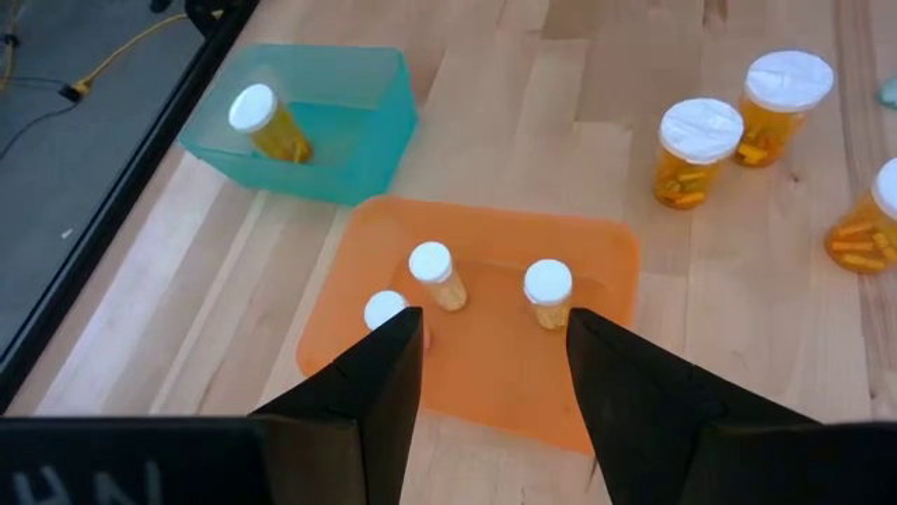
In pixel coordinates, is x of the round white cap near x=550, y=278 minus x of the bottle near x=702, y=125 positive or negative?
negative
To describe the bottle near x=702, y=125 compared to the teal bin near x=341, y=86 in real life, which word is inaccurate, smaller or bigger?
bigger
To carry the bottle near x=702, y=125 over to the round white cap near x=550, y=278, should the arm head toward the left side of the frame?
yes
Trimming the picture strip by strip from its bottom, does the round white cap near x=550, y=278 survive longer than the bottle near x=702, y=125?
no
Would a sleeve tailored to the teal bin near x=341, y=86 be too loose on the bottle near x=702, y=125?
yes
